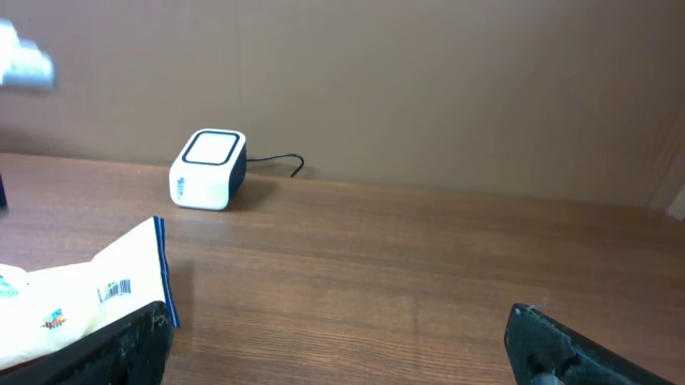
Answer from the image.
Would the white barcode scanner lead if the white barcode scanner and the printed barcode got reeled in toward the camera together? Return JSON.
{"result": "no"}
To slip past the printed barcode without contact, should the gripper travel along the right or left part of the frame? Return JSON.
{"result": "right"}
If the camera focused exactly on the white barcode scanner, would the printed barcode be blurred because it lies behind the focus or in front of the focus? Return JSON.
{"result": "in front of the focus"}
